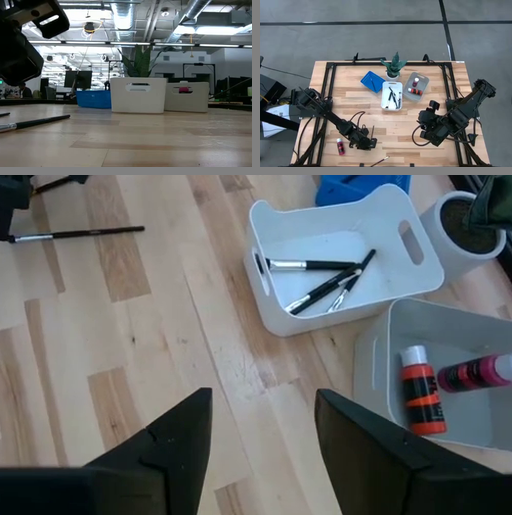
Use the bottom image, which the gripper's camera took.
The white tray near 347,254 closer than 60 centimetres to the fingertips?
Yep
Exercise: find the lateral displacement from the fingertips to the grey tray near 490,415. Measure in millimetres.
Approximately 303 millimetres to the right.
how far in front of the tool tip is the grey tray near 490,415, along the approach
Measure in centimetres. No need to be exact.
Looks like 25 centimetres.
